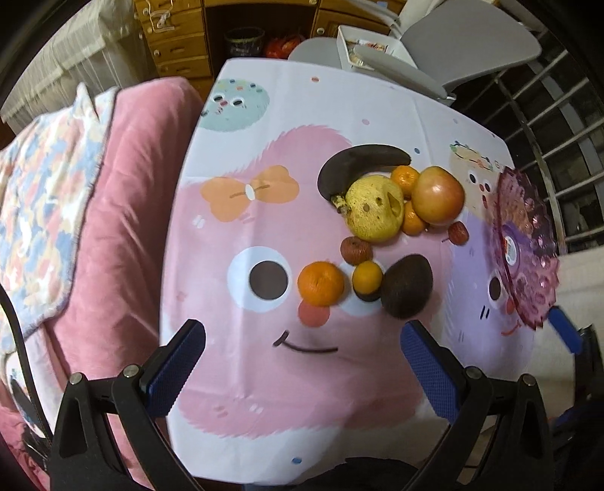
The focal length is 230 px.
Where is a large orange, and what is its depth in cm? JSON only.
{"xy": [319, 280], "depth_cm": 21.3}
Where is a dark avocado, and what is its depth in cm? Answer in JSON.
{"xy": [407, 282], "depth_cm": 21.0}
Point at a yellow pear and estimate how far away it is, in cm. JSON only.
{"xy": [374, 217], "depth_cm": 20.4}
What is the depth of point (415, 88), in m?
0.341
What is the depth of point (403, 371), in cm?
24.3
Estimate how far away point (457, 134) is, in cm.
32.7
